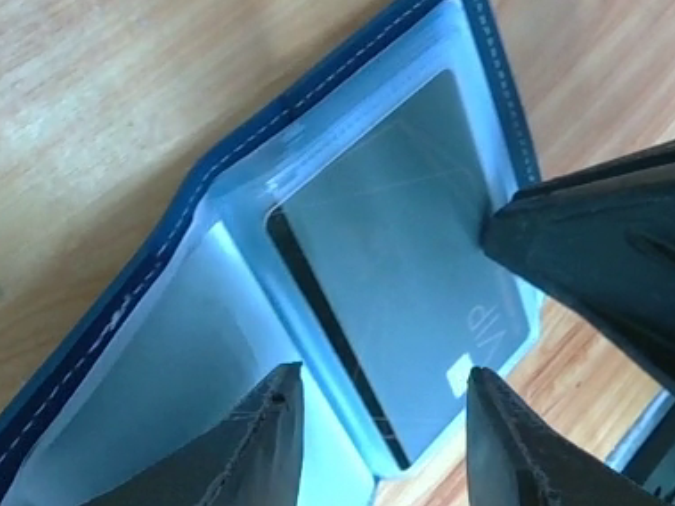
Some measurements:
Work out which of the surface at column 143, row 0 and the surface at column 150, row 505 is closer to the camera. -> the surface at column 150, row 505
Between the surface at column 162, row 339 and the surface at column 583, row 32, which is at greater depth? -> the surface at column 583, row 32
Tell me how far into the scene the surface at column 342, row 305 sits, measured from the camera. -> approx. 174mm
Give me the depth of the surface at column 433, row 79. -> approx. 176mm
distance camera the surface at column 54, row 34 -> approx. 131mm
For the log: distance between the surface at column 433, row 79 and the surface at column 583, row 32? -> approx. 65mm
